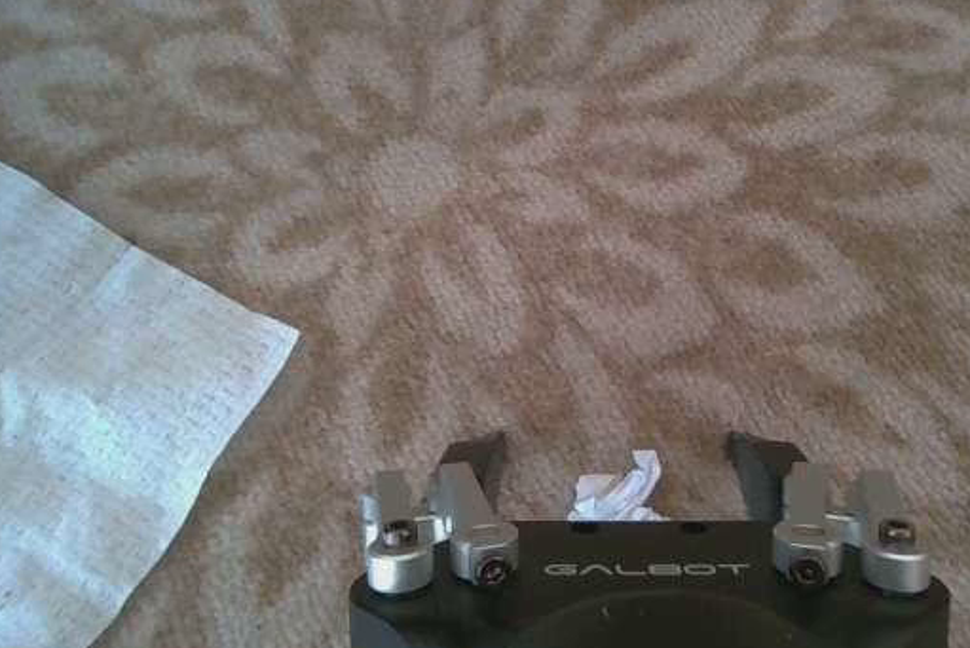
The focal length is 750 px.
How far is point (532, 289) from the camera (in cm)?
24.8
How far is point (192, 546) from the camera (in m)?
0.22
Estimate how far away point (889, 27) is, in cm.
28.8
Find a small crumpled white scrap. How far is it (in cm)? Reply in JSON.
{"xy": [617, 487], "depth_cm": 22.5}
